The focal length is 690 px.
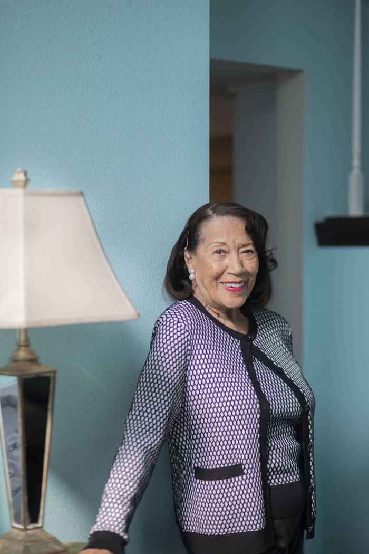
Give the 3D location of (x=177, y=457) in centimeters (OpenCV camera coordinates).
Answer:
(-2, 42, 161)

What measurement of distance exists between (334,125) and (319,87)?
0.64ft

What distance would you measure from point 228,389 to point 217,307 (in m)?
0.22

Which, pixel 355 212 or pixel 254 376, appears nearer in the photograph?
pixel 254 376

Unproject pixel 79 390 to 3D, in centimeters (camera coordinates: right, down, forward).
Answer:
(-24, 25, 156)

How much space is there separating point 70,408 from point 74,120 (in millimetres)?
637

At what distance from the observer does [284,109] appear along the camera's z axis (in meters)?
3.20

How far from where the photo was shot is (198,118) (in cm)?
174

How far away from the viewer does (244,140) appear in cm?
357

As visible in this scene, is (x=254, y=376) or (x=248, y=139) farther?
(x=248, y=139)

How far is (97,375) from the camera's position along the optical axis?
1587mm

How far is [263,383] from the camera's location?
1.58 metres

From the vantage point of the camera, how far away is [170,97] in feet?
5.52

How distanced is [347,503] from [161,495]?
1598mm

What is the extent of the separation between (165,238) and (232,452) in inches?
21.0

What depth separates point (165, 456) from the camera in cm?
175

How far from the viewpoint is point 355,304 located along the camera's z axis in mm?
3051

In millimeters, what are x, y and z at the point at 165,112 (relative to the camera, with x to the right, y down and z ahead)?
(-47, -397, 1673)

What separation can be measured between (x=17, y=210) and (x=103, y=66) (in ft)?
1.90

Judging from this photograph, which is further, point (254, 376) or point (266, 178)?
point (266, 178)

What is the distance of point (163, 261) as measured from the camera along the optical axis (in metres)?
1.70
